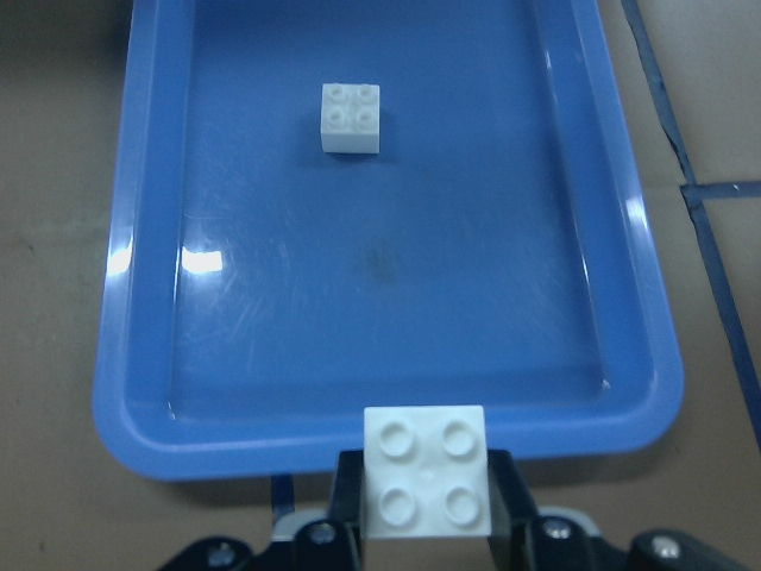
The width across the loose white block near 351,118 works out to 3.1 centimeters.
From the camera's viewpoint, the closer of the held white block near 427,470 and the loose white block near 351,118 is the held white block.
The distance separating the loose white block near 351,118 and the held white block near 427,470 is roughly 21.4 centimeters.
